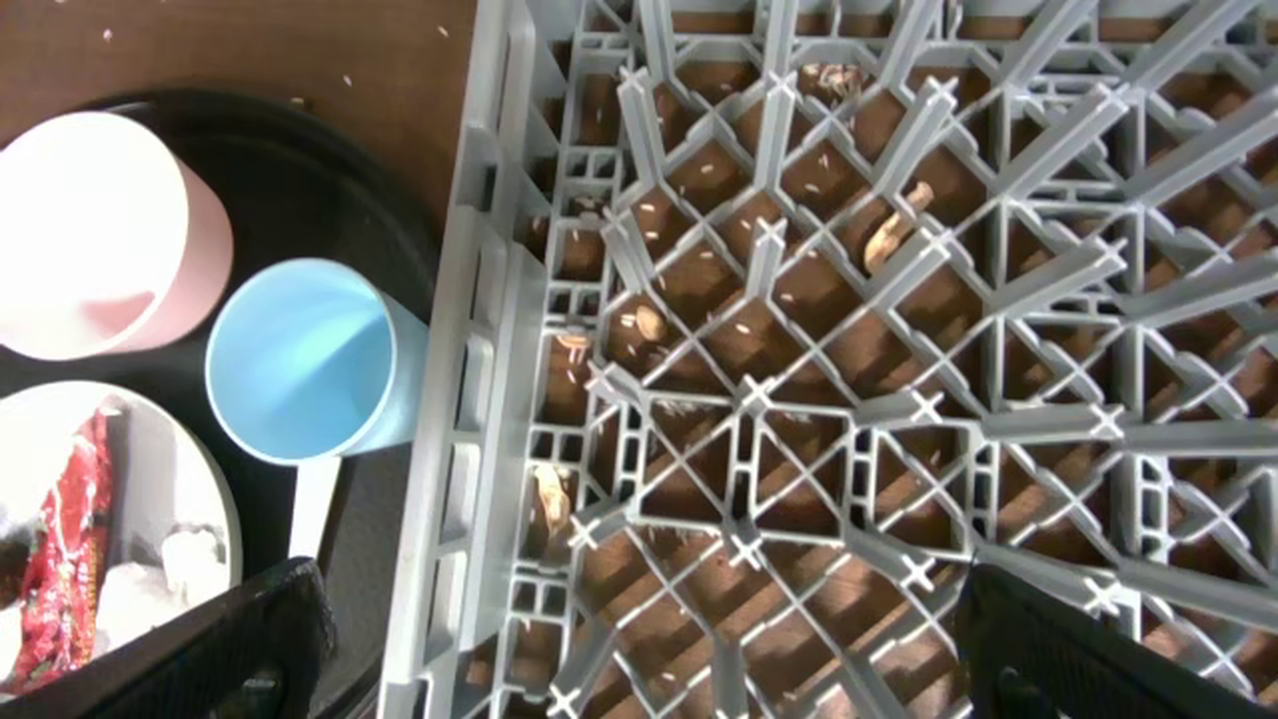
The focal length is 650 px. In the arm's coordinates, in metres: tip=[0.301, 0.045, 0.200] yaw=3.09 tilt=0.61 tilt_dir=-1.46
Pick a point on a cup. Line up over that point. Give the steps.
Cup: pixel (116, 248)
Where the gripper would land: (685, 512)
Offset right in the image ≈ -0.307 m
Offset up in the image ≈ 0.134 m
Image right, in the arm's axes = (cos(yaw), sin(yaw)) = (cos(3.09), sin(3.09)) = (-0.999, 0.052)
Image up, in the arm's axes = (-sin(yaw), cos(yaw)) = (-0.052, -0.999)
Move = offset right × image right + offset up × image up = -0.307 × (-0.999, 0.052) + 0.134 × (-0.052, -0.999) = (0.300, -0.150) m
Goal = tip + move = (0.301, 0.045) + (0.300, -0.150) = (0.601, -0.105) m
Length of the move = √(0.300² + (-0.150)²) = 0.335 m
Lined up already (within 0.02 m)? 0.335 ≥ 0.02, so no
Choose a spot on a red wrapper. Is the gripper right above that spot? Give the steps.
Red wrapper: pixel (64, 576)
Where the gripper would land: (685, 512)
Offset right in the image ≈ -0.302 m
Offset up in the image ≈ -0.035 m
Image right, in the arm's axes = (cos(yaw), sin(yaw)) = (cos(3.09), sin(3.09)) = (-0.999, 0.052)
Image up, in the arm's axes = (-sin(yaw), cos(yaw)) = (-0.052, -0.999)
Move = offset right × image right + offset up × image up = -0.302 × (-0.999, 0.052) + (-0.035) × (-0.052, -0.999) = (0.304, 0.019) m
Goal = tip + move = (0.301, 0.045) + (0.304, 0.019) = (0.605, 0.064) m
Length of the move = √(0.304² + 0.019²) = 0.305 m
Lined up (within 0.02 m)? 0.305 ≥ 0.02, so no
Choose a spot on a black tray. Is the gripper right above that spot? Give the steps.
Black tray: pixel (316, 202)
Where the gripper would land: (685, 512)
Offset right in the image ≈ -0.193 m
Offset up in the image ≈ 0.156 m
Image right, in the arm's axes = (cos(yaw), sin(yaw)) = (cos(3.09), sin(3.09)) = (-0.999, 0.052)
Image up, in the arm's axes = (-sin(yaw), cos(yaw)) = (-0.052, -0.999)
Move = offset right × image right + offset up × image up = -0.193 × (-0.999, 0.052) + 0.156 × (-0.052, -0.999) = (0.185, -0.166) m
Goal = tip + move = (0.301, 0.045) + (0.185, -0.166) = (0.486, -0.121) m
Length of the move = √(0.185² + (-0.166)²) = 0.249 m
Lined up (within 0.02 m)? 0.249 ≥ 0.02, so no
